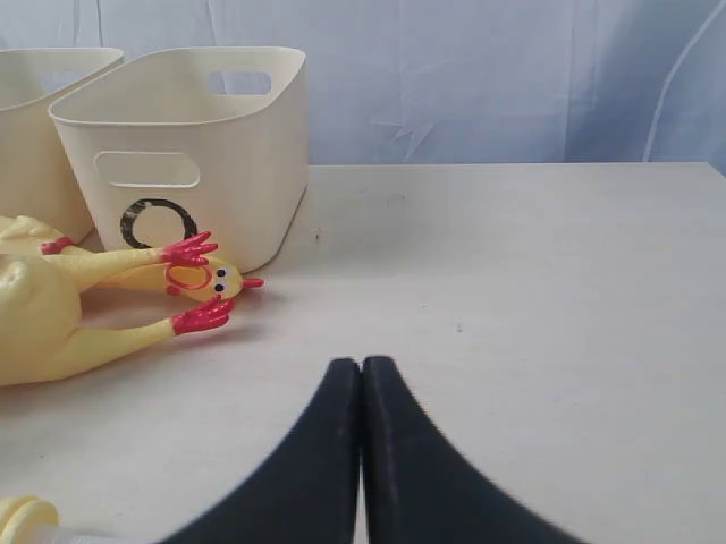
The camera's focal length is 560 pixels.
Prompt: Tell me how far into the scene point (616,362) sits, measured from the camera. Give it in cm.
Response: Its depth is about 39.5 centimetres.

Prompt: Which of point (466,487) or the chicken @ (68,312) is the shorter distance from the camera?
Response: Looks like point (466,487).

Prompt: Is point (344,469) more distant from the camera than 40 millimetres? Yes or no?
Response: yes

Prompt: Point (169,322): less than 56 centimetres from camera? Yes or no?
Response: yes

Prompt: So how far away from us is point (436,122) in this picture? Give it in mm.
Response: 782 millimetres.

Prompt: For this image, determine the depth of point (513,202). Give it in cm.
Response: Estimated at 60.6 centimetres.

